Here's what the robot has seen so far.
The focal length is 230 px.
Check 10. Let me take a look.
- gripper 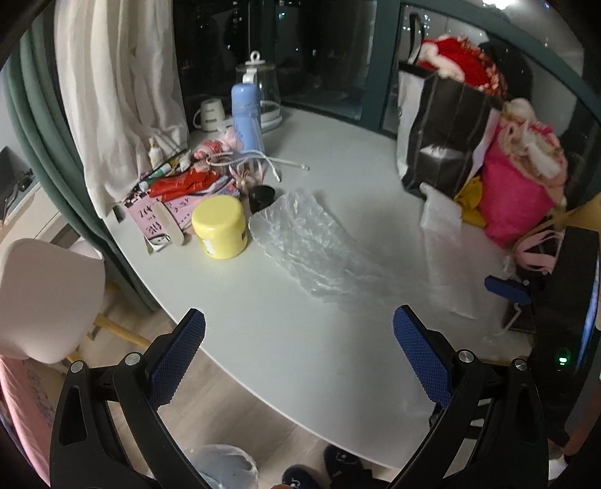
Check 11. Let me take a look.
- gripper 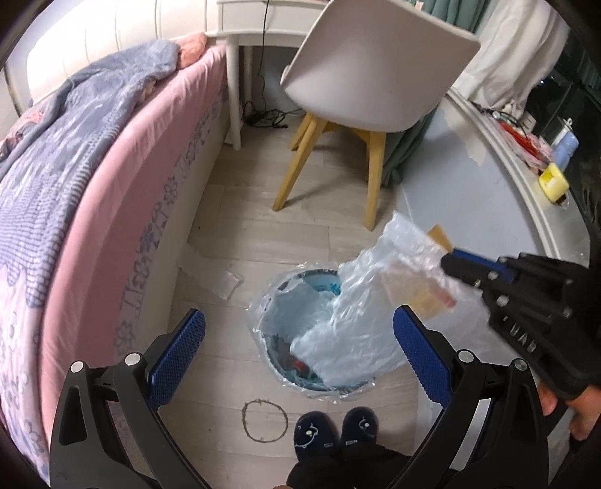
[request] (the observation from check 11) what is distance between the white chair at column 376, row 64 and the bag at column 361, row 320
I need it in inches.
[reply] 19.2 inches.
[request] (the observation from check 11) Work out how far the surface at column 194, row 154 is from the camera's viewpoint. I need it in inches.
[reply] 27.4 inches.
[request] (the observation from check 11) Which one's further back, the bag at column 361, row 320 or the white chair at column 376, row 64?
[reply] The white chair.
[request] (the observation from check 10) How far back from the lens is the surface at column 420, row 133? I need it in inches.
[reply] 16.0 inches.
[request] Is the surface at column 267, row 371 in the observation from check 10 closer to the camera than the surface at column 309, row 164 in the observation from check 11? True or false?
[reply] True.
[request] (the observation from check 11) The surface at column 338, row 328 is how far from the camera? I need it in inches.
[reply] 8.5 inches.
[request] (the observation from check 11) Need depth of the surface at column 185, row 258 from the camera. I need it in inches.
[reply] 29.9 inches.
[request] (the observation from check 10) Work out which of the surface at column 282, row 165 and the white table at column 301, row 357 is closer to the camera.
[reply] The white table at column 301, row 357.
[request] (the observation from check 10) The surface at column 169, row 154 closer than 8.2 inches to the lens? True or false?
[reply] False.
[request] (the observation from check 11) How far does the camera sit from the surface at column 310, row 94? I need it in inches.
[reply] 20.2 inches.
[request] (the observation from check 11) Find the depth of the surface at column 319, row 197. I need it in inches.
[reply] 38.1 inches.
